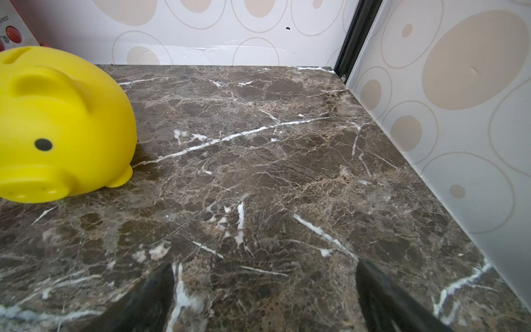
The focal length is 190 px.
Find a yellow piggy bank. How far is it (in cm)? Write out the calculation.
Position in the image: (69, 127)
Edge pixels: (68, 53), (68, 196)
Span in pixels = 196 − 53 = 143 px
True span ≈ 10.1 cm
Depth = focal length × true span ÷ span in pixels = 190 × 10.1 ÷ 143 = 13.4 cm
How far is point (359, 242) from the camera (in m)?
0.18
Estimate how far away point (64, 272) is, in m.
0.14
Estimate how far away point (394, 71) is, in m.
0.33
